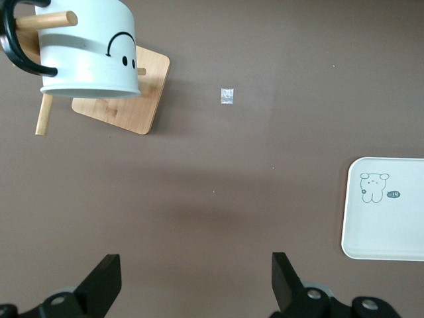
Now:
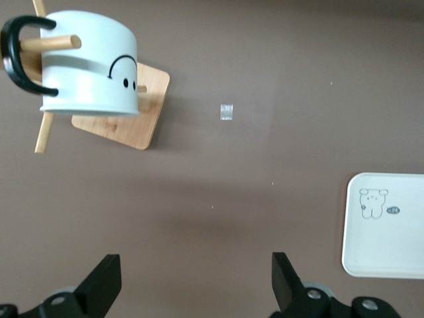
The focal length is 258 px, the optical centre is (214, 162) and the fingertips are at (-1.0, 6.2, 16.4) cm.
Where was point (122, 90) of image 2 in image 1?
[122, 68]
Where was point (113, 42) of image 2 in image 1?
[110, 20]
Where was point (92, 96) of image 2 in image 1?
[91, 74]
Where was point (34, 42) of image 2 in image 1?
[30, 20]
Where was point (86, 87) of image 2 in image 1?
[85, 66]
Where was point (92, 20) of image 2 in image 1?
out of view
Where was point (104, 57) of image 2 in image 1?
[102, 36]
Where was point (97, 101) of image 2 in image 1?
[96, 79]
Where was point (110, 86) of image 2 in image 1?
[109, 64]
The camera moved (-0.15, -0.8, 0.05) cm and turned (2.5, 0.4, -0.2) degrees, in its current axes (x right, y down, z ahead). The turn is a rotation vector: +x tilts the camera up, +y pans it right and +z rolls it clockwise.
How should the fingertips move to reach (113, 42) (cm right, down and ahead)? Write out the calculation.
Same point in image 1: (110, 20)
Lens distortion: small
Corrected for the turn = (110, 20) rotated by (-2.5, -0.4, 0.2) degrees = (111, 34)
Shift in y = 34 − 42 = -8 px, too small to triangulate
Depth by eye ≈ 23.7 cm
Right of the camera = (x − centre x) × depth / focal length = (113 − 214) × 23.7 / 258 = -9.3 cm
Down from the camera = (y − centre y) × depth / focal length = (42 − 162) × 23.7 / 258 = -11.0 cm
Offset = (right, down, depth) − fingertips = (-9.3, -11.0, 23.7) − (-1.0, 6.2, 16.4) = (-8.3, -17.2, 7.3) cm
Between the fingers? no
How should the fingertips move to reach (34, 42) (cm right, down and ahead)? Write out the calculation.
Same point in image 1: (30, 20)
Lens distortion: small
Corrected for the turn = (30, 20) rotated by (-2.5, -0.4, 0.2) degrees = (32, 33)
Shift in y = 33 − 42 = -9 px, too small to triangulate
Depth by eye ≈ 19.3 cm
Right of the camera = (x − centre x) × depth / focal length = (34 − 214) × 19.3 / 258 = -13.5 cm
Down from the camera = (y − centre y) × depth / focal length = (42 − 162) × 19.3 / 258 = -9.0 cm
Offset = (right, down, depth) − fingertips = (-13.5, -9.0, 19.3) − (-1.0, 6.2, 16.4) = (-12.5, -15.2, 2.9) cm
Between the fingers? no
